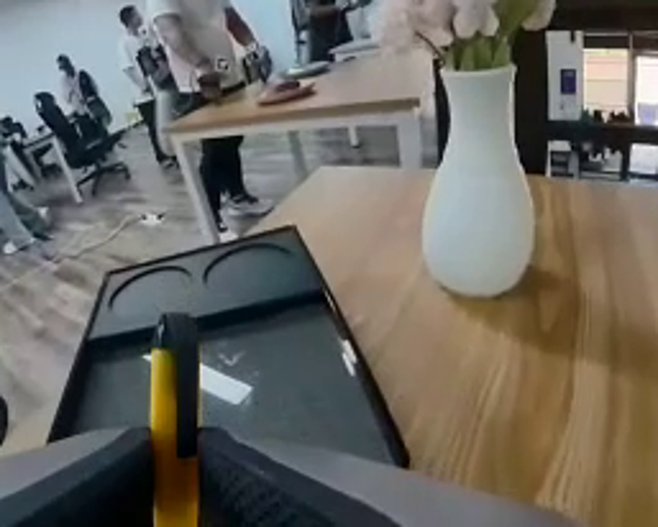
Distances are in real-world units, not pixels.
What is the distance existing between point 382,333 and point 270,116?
3.434ft

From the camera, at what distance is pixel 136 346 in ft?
0.920

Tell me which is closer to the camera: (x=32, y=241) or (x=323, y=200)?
(x=323, y=200)

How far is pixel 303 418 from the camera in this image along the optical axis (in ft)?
0.754

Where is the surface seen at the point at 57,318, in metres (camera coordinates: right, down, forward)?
(-1.390, 0.326, 1.687)

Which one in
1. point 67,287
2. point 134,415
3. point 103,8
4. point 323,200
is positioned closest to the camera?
point 134,415

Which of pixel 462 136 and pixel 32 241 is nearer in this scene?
pixel 462 136

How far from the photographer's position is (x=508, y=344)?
1.140 ft

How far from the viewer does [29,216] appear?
98.23 inches

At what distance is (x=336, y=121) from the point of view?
1169 millimetres

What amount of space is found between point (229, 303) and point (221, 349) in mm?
40

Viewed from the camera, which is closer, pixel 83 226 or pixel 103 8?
pixel 83 226

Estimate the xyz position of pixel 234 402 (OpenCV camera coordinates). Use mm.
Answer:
(-56, 91, 240)

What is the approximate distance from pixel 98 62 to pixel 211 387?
6.062 meters

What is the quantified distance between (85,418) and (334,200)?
1.559 ft

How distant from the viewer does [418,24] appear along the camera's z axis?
0.906 feet

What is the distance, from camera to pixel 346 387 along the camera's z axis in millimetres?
246

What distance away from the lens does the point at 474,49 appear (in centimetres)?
28.0

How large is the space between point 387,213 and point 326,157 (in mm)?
2572

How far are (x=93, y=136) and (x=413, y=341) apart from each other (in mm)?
4103

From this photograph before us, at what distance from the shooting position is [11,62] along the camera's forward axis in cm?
341.3

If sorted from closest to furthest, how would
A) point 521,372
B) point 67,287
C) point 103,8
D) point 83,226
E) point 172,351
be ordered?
point 172,351
point 521,372
point 67,287
point 83,226
point 103,8

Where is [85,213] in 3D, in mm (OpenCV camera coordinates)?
(-2059, -422, 2855)
